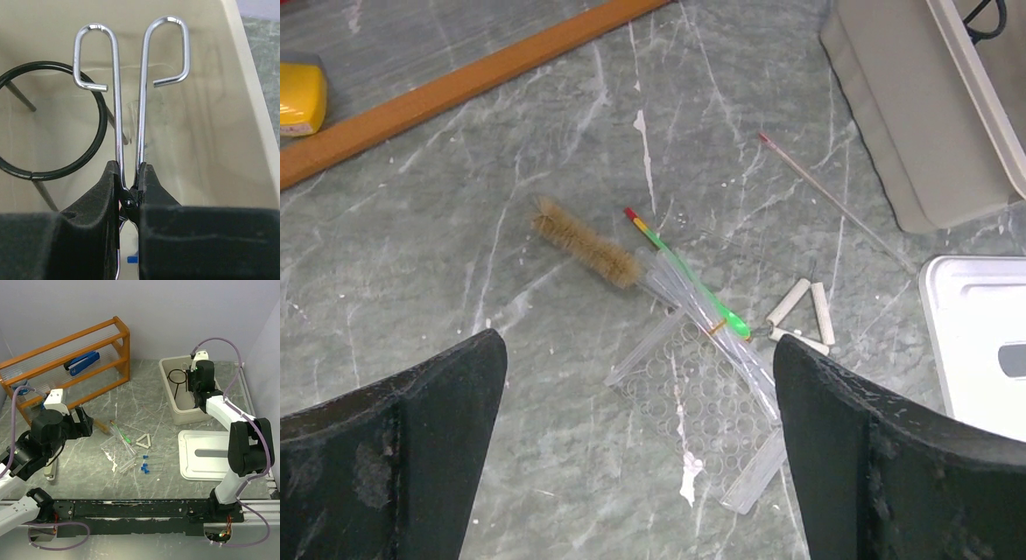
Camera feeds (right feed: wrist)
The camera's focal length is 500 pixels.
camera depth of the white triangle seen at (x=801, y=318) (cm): 43.7
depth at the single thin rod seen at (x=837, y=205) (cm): 48.2
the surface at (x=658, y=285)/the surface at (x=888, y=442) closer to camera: surface at (x=888, y=442)
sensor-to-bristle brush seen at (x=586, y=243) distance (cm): 37.5
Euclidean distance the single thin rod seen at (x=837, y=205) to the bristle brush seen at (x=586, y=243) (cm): 25.5
